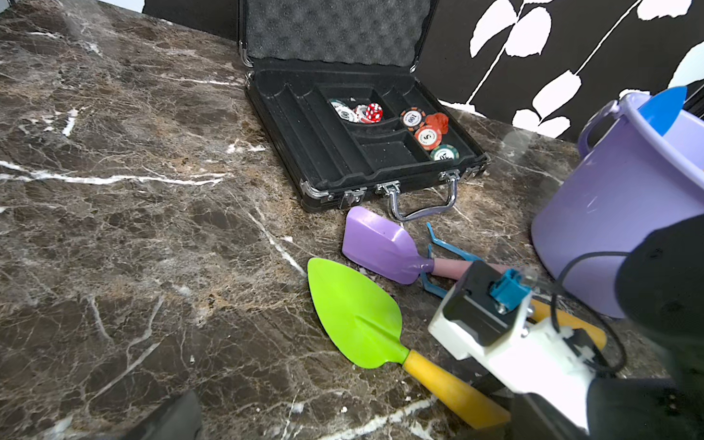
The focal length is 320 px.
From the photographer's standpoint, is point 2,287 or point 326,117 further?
point 326,117

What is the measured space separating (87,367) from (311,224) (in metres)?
0.198

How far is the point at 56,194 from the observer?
0.875 feet

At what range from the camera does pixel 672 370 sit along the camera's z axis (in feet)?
0.357

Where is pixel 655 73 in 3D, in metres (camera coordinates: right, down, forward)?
(0.605, -0.273, 0.641)

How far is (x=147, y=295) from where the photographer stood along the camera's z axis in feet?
0.791

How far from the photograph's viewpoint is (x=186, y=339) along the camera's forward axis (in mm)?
231

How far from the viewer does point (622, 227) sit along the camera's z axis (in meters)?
0.321

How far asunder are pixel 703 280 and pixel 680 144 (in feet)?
1.381

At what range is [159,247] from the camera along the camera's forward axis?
0.266 meters

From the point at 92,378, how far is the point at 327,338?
0.155 meters

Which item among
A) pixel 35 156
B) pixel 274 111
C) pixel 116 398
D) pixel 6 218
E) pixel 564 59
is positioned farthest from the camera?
pixel 564 59

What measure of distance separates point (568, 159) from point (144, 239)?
723mm

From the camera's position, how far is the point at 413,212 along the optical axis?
1.305 feet

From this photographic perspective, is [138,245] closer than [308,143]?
Yes

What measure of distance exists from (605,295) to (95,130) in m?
0.565

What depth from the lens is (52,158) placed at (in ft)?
0.936

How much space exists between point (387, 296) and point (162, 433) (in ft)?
0.747

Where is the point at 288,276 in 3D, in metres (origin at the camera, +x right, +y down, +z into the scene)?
(-0.057, 0.047, 0.288)

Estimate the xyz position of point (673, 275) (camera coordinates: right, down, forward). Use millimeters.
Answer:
(113, 18, 112)

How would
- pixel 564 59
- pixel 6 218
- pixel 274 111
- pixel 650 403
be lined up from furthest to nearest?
pixel 564 59 > pixel 274 111 > pixel 6 218 > pixel 650 403

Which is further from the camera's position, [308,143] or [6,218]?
[308,143]

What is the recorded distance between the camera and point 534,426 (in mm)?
82
